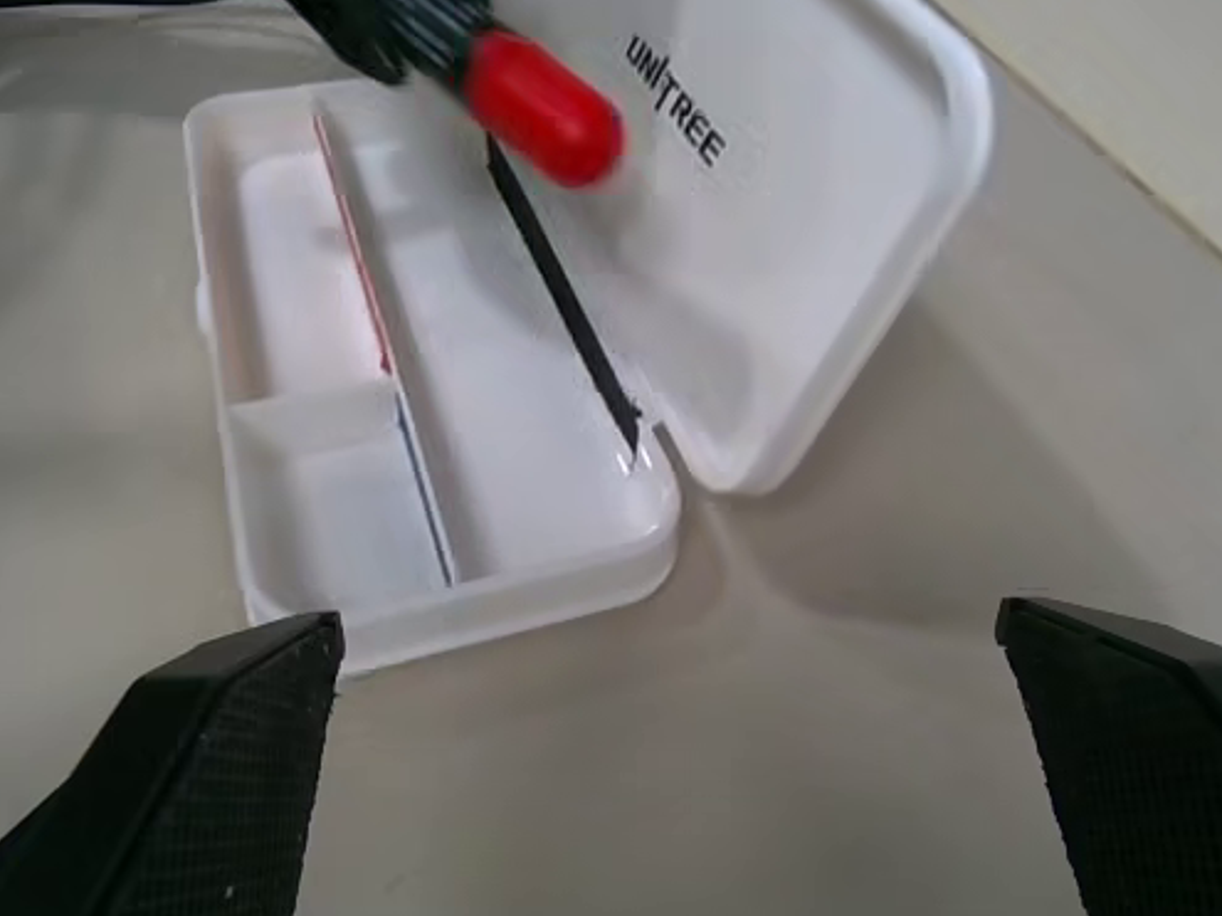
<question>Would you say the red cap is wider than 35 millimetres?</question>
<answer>no</answer>
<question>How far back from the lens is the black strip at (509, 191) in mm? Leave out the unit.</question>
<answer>274</answer>
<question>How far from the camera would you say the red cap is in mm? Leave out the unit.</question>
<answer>169</answer>
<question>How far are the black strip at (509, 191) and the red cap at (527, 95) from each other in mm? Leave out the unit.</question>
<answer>108</answer>
